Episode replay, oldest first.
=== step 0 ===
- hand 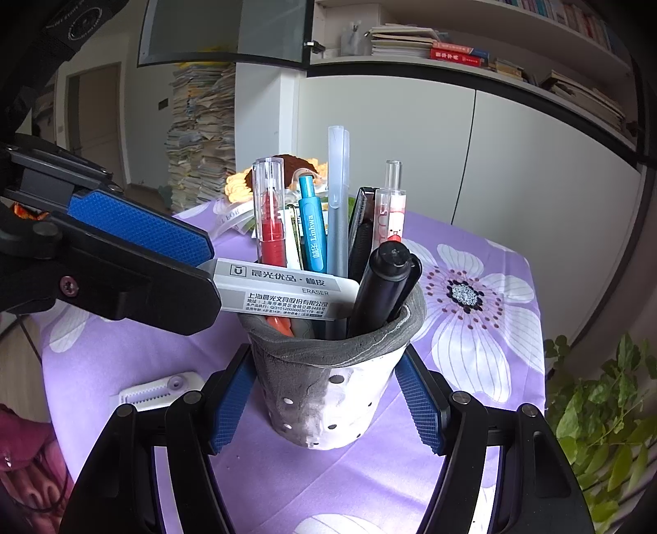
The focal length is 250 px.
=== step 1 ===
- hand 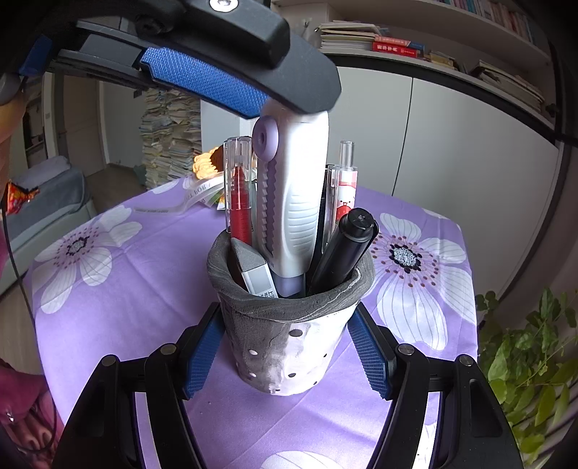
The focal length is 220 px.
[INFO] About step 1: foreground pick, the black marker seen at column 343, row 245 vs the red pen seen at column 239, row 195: black marker
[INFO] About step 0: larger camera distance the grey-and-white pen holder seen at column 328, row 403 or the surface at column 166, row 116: surface at column 166, row 116
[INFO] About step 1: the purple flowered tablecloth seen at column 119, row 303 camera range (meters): 0.169
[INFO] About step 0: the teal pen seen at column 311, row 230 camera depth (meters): 0.103
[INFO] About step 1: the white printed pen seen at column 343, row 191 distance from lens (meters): 0.087
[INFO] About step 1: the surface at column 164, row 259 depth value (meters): 0.228
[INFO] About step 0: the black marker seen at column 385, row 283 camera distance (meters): 0.062
